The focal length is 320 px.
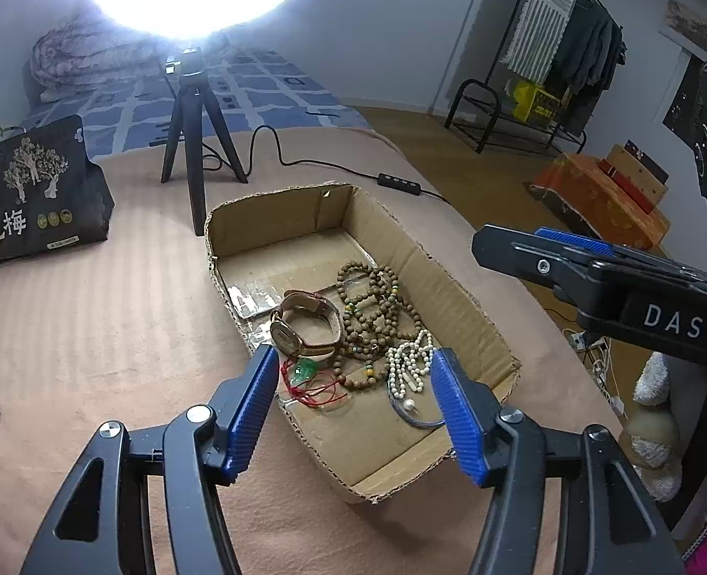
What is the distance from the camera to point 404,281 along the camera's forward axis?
314mm

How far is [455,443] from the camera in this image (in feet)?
0.272

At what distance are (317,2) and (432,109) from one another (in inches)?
43.34

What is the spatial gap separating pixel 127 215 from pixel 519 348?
0.491 meters

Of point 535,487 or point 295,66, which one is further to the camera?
point 295,66

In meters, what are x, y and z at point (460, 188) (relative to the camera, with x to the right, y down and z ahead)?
(0.460, -0.418, 1.260)

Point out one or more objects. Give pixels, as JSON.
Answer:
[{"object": "brown bed cover", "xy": [68, 333]}]

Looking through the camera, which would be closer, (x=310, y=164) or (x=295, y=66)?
(x=310, y=164)

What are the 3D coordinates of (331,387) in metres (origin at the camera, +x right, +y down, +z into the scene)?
(-0.017, 0.079, 0.242)

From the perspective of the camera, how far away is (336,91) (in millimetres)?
1530

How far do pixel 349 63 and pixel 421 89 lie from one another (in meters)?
0.569

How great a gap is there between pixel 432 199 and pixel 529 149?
2172 millimetres

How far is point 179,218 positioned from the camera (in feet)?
1.086

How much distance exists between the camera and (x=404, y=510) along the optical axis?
19.4 cm

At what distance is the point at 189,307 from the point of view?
0.261 m

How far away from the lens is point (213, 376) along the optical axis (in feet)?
0.749

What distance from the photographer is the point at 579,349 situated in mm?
757

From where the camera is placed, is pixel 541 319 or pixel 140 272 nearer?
pixel 140 272
